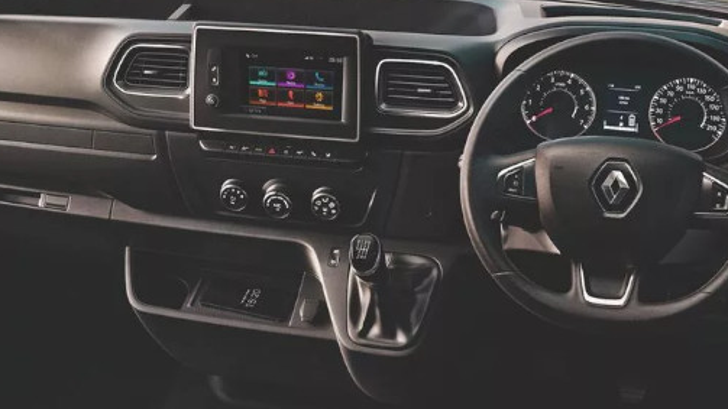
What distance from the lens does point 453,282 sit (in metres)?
2.13

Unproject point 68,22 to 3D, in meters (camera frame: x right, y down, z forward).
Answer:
(-0.67, -0.42, 2.21)

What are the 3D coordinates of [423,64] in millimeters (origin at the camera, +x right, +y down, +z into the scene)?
(122, -288, 1938)

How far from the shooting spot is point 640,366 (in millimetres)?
2317

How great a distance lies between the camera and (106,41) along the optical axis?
7.08ft

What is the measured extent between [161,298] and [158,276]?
2.6 inches

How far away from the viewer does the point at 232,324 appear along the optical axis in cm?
228

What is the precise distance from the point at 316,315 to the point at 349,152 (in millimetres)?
453

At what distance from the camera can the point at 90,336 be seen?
289 cm

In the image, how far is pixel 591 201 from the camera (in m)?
1.61

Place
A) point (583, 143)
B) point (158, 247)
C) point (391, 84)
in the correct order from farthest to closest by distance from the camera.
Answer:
point (158, 247) → point (391, 84) → point (583, 143)

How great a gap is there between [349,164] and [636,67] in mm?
628

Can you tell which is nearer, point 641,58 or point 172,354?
point 641,58

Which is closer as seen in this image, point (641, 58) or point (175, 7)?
point (641, 58)

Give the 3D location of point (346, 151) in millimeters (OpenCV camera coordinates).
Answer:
(-36, -113, 2007)

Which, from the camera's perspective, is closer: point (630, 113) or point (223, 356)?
point (630, 113)

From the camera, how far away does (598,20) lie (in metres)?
1.97

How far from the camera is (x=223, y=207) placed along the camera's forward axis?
2.18 metres

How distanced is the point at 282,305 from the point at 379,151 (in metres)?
0.51

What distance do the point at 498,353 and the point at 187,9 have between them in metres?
1.17

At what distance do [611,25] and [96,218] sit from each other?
51.7 inches

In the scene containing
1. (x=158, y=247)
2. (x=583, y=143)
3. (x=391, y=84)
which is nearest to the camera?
(x=583, y=143)

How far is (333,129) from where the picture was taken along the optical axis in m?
1.98
